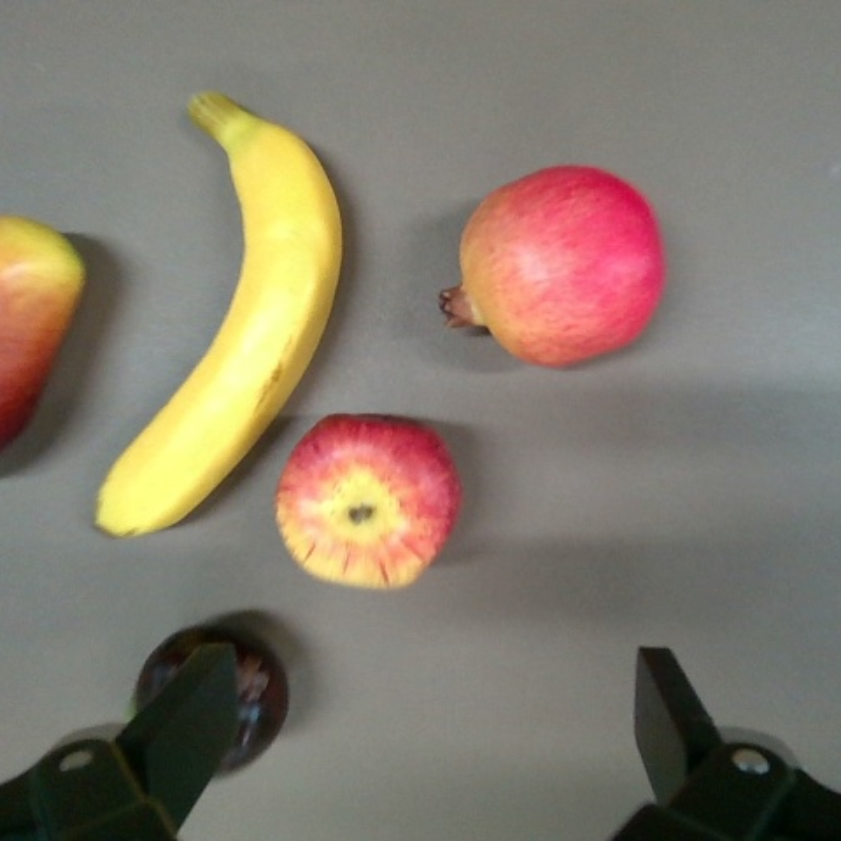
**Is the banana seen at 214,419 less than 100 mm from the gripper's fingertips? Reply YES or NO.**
NO

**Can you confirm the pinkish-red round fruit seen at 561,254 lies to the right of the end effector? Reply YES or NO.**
YES

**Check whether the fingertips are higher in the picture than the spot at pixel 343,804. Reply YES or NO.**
YES

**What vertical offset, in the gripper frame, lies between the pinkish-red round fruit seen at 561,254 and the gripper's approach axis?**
up: 115 mm

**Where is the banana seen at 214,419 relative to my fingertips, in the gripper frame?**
left: 95 mm; up: 56 mm; forward: 110 mm

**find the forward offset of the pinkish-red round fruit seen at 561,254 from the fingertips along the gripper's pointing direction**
around 76 mm

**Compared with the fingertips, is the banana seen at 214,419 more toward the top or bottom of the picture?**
top

